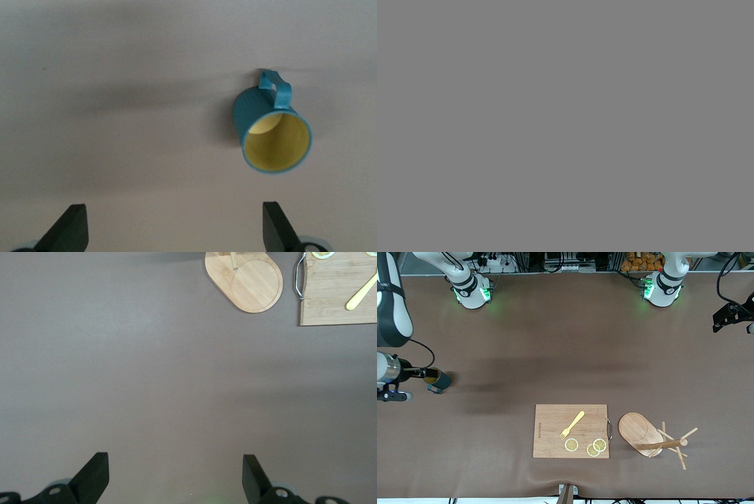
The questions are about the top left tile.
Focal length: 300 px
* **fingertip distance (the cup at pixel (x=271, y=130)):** 30 centimeters
